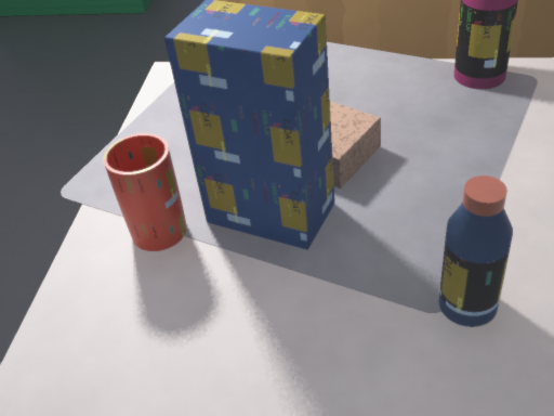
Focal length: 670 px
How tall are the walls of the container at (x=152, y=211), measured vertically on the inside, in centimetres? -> 10 cm.
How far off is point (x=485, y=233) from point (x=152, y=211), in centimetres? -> 30 cm.
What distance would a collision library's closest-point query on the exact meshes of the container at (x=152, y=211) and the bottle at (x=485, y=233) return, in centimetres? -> 25 cm.
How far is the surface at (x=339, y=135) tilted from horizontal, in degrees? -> 0°.
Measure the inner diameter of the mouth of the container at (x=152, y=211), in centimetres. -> 5 cm.
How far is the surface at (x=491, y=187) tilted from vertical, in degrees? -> 90°.
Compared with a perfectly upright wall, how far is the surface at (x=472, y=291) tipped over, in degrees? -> 0°.
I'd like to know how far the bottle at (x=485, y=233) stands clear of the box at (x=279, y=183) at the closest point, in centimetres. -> 13 cm.
